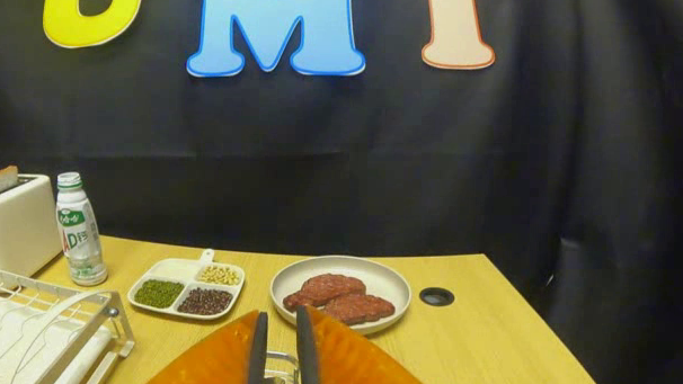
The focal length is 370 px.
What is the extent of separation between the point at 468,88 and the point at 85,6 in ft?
2.795

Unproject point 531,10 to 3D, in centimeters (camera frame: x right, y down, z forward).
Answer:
(46.2, -46.1, 67.5)

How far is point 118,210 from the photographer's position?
67.2 centimetres

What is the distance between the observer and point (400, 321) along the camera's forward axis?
476 mm

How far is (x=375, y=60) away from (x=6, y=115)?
33.38 inches

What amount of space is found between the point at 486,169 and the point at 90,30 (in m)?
0.918

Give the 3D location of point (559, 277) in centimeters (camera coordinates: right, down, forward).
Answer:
(52.0, 23.6, 74.1)

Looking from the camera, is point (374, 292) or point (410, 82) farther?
point (410, 82)

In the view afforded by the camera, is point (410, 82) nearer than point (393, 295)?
No

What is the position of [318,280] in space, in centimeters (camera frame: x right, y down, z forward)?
(-3.1, 15.3, 53.7)

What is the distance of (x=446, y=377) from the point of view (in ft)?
1.155

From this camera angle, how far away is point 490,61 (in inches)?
27.91

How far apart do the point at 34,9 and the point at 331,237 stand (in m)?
0.916

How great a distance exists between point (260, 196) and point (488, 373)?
0.541 m

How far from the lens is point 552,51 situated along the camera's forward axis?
0.682m

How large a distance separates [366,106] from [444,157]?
20.3cm

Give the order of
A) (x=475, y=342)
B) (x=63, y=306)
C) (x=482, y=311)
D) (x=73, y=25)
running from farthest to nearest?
1. (x=73, y=25)
2. (x=482, y=311)
3. (x=475, y=342)
4. (x=63, y=306)

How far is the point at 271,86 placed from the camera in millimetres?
663

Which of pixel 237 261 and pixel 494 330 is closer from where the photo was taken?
pixel 494 330

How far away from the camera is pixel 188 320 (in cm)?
43.1

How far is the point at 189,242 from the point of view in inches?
28.02

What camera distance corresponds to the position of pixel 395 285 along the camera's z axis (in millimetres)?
538

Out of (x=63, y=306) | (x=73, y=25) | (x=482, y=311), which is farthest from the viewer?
(x=73, y=25)
